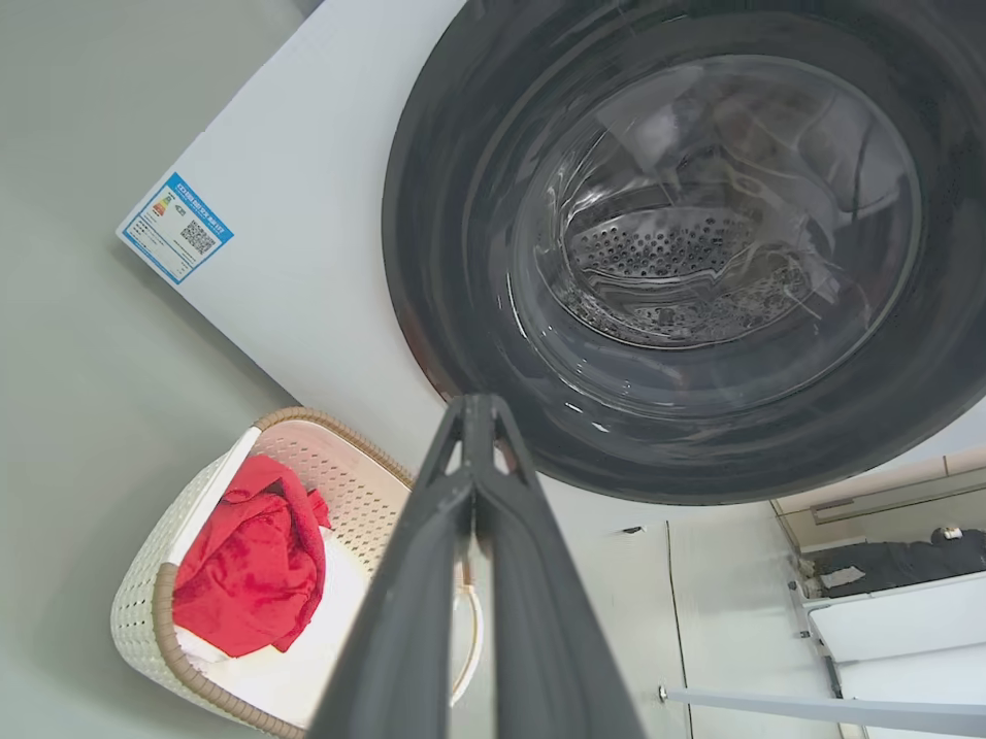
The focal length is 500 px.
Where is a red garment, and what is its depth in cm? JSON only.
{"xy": [251, 573], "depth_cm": 40.4}
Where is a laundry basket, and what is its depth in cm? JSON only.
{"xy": [342, 467], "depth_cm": 50.1}
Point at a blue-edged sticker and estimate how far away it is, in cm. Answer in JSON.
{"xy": [177, 233], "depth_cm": 46.2}
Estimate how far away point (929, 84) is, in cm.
26.9
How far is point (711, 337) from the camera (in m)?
0.467
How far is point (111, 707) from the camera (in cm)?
38.4
